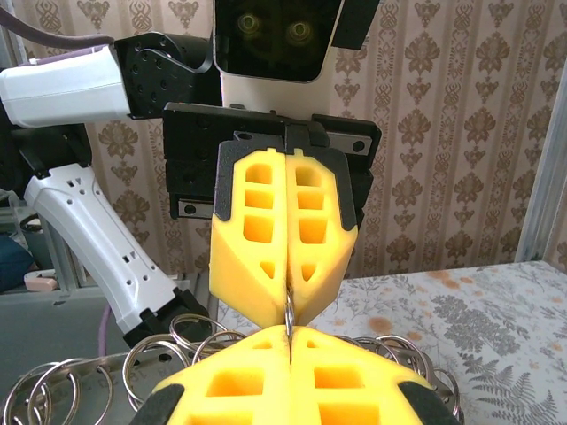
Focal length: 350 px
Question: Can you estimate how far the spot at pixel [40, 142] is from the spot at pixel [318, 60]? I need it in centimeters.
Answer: roughly 34.6 cm

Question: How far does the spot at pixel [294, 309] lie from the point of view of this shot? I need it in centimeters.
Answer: The camera is 10.1 cm from the spot at pixel [294, 309].

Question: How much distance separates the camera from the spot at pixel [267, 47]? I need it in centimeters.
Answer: Estimated at 12.9 cm.

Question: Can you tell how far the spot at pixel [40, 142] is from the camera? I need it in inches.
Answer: Somewhere near 13.9 in.

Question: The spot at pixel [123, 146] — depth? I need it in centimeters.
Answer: 63.2 cm, roughly.

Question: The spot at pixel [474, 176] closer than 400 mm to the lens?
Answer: nope

